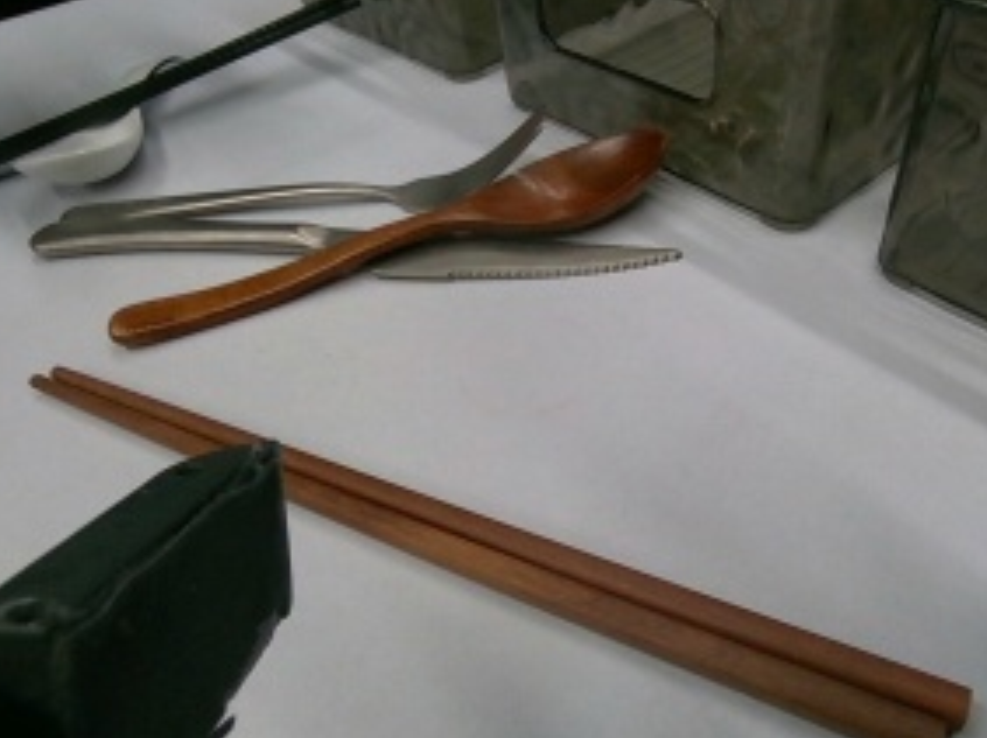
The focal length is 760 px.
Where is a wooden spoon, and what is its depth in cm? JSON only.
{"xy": [575, 187], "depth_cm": 24.1}
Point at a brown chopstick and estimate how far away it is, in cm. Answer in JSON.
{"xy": [607, 596], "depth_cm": 15.5}
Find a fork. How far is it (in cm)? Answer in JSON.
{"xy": [421, 194], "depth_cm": 27.1}
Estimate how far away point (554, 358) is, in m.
0.211
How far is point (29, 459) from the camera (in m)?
0.205
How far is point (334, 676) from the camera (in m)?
0.154
